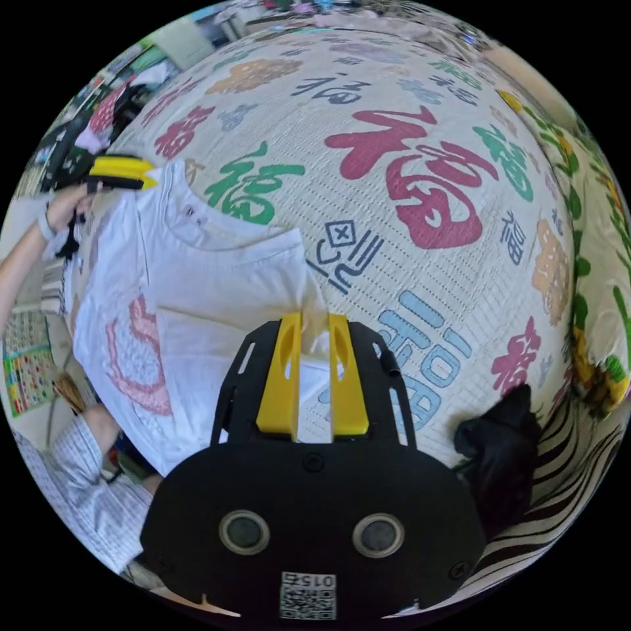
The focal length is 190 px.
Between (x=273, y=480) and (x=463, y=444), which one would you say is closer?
(x=273, y=480)

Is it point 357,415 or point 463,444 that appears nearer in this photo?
point 357,415

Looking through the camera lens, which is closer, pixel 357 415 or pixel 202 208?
pixel 357 415

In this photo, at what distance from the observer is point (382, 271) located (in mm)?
149

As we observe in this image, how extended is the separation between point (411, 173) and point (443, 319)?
0.145 m

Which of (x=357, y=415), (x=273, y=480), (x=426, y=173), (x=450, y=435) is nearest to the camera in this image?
(x=273, y=480)

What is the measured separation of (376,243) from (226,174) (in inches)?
6.82

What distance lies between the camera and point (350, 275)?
15.2cm

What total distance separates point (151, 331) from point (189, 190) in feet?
0.584

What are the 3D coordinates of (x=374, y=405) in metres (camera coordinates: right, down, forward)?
(0.022, 0.033, 0.065)

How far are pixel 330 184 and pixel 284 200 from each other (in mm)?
45

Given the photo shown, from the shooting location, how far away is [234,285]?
16.0cm

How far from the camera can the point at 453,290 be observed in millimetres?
145

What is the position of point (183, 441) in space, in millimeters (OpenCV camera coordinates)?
(-209, 186, 204)

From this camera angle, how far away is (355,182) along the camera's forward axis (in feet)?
0.456

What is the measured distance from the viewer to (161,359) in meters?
0.182

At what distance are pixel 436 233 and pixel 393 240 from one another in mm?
45

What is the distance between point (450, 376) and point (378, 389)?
147 mm

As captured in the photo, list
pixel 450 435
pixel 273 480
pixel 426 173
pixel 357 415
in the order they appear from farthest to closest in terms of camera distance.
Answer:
pixel 450 435 > pixel 426 173 > pixel 357 415 > pixel 273 480

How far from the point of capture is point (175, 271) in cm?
16.3

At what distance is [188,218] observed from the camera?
154mm

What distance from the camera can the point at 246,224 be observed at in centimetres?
15.2

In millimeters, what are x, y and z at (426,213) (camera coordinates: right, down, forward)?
(100, -99, 137)
